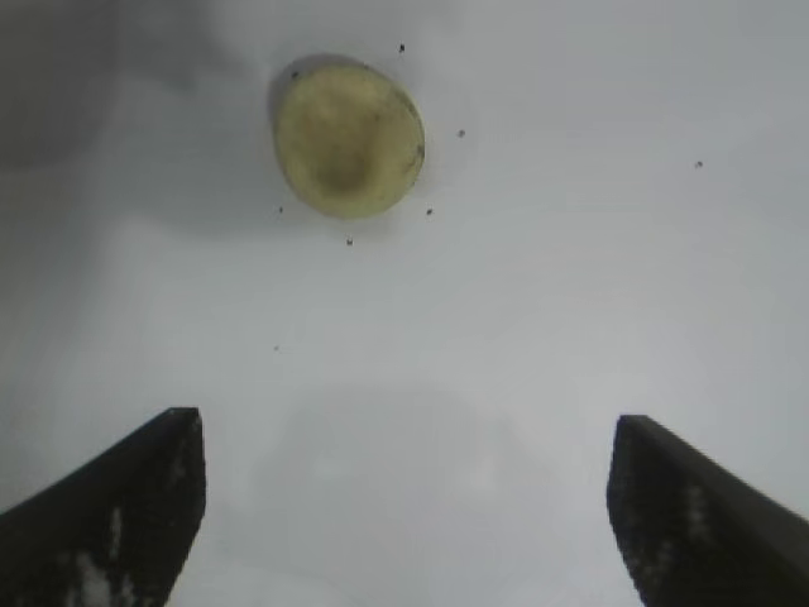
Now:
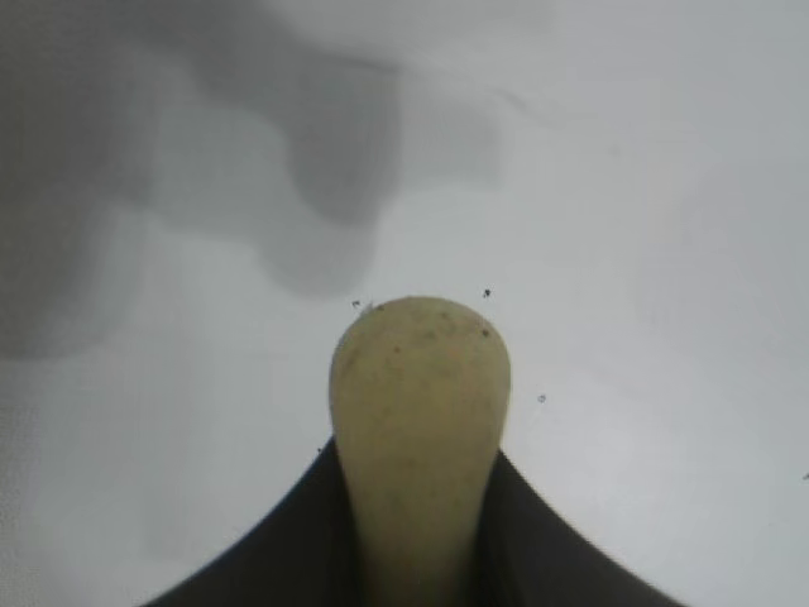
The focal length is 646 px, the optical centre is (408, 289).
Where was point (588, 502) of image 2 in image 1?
[514, 224]
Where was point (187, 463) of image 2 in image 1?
[174, 242]
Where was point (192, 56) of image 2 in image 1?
out of view
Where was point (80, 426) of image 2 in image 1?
[82, 224]
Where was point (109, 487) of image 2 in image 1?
[113, 274]
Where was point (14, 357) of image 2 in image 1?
[21, 171]
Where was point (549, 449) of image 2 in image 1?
[473, 182]
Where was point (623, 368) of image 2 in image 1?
[524, 99]
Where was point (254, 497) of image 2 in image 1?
[234, 264]
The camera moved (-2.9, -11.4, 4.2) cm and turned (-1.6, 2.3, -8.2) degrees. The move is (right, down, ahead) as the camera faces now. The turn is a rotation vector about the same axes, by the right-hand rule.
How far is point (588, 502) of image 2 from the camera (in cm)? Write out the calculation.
Match in image 1: (514, 224)
Lens distortion: small
Corrected for the turn = (514, 224) rotated by (1.6, -2.3, 8.2) degrees = (497, 220)
Disparity in y = 220 - 502 = -282 px
Pixels from centre = 220 - 289 = -69 px
Depth = (focal length * move down - pixels from centre * move ahead) / disparity = (646 * (-11.4) - (-69) * 4.2) / (-282) = (-7364.4 - (-289.8)) / (-282) = -7074.6 / (-282) = 25.1 cm
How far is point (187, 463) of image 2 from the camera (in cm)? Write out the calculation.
Match in image 1: (174, 242)
Lens distortion: small
Corrected for the turn = (174, 242) rotated by (1.6, -2.3, 8.2) degrees = (154, 188)
Disparity in y = 188 - 463 = -275 px
Pixels from centre = 188 - 289 = -101 px
Depth = (focal length * move down - pixels from centre * move ahead) / disparity = (646 * (-11.4) - (-101) * 4.2) / (-275) = (-7364.4 - (-424.2)) / (-275) = -6940.2 / (-275) = 25.2 cm
